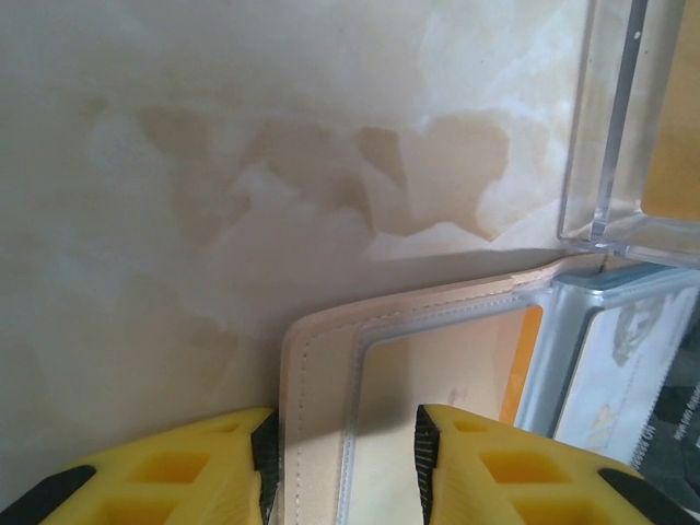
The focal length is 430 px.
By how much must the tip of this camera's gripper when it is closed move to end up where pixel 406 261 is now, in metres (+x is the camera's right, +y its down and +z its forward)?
(0.013, -0.035, 0.000)

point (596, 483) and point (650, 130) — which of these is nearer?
point (596, 483)

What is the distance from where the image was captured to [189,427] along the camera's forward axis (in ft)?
0.253

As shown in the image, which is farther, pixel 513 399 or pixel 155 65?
pixel 513 399

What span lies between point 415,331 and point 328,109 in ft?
0.158

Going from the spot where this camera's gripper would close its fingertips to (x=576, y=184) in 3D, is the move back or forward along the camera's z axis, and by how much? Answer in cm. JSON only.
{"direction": "forward", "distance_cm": 2.0}

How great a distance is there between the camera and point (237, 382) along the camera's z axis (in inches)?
3.30

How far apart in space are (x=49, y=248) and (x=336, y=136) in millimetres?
48

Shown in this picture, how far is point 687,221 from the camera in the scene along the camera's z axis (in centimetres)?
11.6

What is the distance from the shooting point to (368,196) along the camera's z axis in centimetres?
8.4

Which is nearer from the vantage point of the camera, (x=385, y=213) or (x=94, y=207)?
(x=94, y=207)

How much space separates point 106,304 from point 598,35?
11.8 cm

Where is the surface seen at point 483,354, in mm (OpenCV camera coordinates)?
(35, 22, 105)

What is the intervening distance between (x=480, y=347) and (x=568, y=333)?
0.095 feet

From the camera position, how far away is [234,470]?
0.209 feet

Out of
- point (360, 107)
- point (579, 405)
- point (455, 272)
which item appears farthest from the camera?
point (579, 405)

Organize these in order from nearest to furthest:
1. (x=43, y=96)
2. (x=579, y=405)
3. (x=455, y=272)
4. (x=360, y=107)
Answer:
(x=43, y=96), (x=360, y=107), (x=455, y=272), (x=579, y=405)

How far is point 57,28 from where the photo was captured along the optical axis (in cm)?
5.3

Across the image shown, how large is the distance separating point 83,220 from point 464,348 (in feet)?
0.266

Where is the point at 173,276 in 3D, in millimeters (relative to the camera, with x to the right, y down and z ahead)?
(-28, 2, 71)

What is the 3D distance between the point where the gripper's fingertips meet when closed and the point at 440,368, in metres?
0.025

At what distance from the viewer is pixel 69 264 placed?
0.206 ft

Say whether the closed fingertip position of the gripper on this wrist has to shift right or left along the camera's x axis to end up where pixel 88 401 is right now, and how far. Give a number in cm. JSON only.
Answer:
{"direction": "left", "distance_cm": 4.3}

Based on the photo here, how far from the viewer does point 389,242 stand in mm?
90

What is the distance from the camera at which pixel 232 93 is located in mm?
66

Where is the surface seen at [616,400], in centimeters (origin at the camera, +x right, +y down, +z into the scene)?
(8.9, 4.4, 13.8)

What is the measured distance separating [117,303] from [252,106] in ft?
0.124
